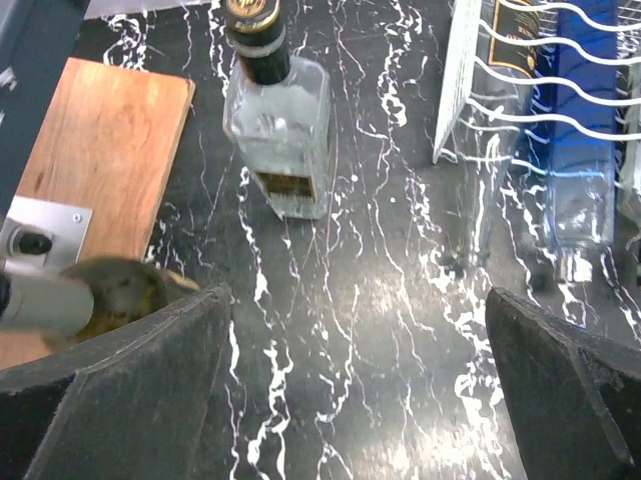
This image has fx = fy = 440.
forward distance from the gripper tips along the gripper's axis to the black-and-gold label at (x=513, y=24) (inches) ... 14
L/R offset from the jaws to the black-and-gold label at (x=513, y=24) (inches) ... 6 right
